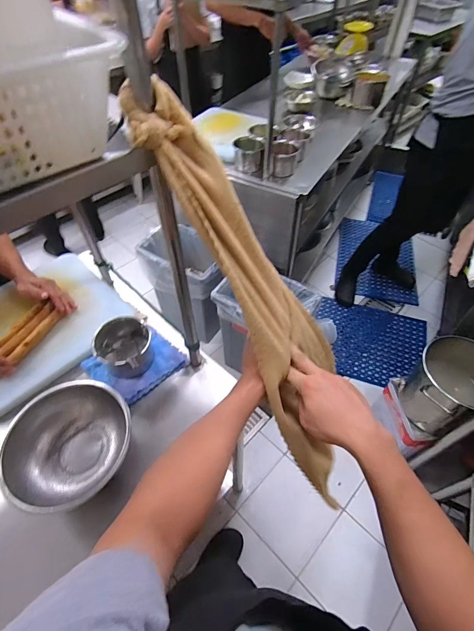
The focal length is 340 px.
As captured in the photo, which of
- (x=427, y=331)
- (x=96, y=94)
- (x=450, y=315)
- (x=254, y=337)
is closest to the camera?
(x=96, y=94)

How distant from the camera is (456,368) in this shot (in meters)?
1.237

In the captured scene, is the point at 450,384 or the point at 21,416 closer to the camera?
the point at 21,416

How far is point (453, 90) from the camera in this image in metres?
1.284

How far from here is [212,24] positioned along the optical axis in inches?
82.91

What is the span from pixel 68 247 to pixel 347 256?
6.122 ft

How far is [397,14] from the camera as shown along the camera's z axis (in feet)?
6.483

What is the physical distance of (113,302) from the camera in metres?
0.891

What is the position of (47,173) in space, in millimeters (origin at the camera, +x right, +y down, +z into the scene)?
(-174, -131, 309)

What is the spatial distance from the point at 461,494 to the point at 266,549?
2.395 feet

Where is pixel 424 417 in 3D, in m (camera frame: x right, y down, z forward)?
(0.682, 0.373, 1.219)

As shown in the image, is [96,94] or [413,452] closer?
[96,94]

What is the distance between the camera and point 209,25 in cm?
212.4

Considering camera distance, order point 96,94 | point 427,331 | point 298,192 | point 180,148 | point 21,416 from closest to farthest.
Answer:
point 96,94
point 180,148
point 21,416
point 298,192
point 427,331

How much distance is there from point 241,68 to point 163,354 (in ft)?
6.138

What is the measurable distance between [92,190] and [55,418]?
1.992 metres

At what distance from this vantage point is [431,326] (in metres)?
1.956

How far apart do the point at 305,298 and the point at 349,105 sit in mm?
1086

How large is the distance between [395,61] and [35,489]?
2880mm

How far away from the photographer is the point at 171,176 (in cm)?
36.9

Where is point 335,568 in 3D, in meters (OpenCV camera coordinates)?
(0.347, 0.894, 1.184)

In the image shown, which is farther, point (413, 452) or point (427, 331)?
point (427, 331)

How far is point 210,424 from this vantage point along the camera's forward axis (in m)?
0.423
